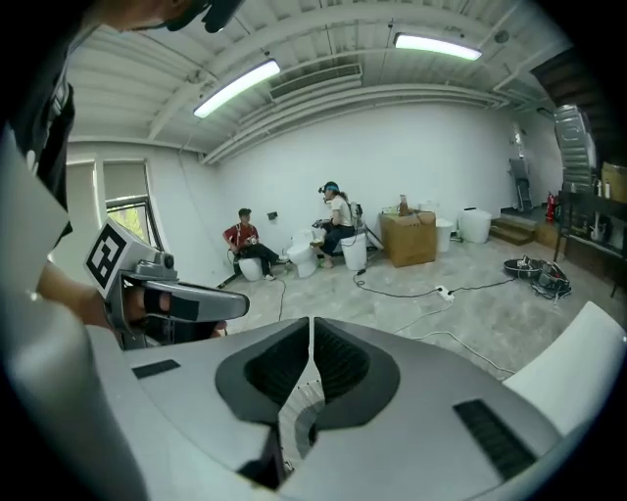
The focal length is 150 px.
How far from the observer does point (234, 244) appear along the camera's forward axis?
237.6 cm

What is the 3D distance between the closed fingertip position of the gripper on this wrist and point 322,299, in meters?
1.579

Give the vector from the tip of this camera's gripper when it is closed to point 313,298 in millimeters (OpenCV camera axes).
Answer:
(12, 544, 1547)

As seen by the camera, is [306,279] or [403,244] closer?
[403,244]

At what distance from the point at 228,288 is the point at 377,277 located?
2.508 meters

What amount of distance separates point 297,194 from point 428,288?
2.413 m

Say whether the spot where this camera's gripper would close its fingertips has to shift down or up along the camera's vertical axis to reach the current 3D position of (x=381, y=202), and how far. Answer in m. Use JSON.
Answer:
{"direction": "up", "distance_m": 0.810}

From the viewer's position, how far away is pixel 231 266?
2931 mm

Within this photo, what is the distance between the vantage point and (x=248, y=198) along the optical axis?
2.859 meters

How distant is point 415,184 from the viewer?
6.787ft

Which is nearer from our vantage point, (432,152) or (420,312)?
(420,312)

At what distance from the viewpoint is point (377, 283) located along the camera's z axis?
1.604m

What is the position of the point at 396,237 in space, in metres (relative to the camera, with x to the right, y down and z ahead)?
(1.031, -0.122, 1.686)

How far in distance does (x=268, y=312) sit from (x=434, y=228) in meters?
2.222

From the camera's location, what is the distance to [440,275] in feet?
4.402

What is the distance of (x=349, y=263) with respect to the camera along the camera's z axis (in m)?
2.097

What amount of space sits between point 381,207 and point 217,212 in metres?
3.200

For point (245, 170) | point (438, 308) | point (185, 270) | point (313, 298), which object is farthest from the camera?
point (245, 170)

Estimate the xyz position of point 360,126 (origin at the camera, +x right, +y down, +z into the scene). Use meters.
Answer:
(0.791, -2.012, 2.011)

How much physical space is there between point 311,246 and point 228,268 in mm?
1895

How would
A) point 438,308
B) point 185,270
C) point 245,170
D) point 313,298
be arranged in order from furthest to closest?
1. point 245,170
2. point 185,270
3. point 313,298
4. point 438,308

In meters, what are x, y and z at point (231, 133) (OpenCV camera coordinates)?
(-1.525, -2.150, 2.190)

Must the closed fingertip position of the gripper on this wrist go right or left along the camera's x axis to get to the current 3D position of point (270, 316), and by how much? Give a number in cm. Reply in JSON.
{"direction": "left", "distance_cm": 44.4}

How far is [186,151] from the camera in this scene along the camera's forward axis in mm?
2097

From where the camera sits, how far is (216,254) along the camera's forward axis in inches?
103.07

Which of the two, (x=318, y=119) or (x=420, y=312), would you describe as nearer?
(x=420, y=312)

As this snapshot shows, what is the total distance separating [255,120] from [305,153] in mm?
1036
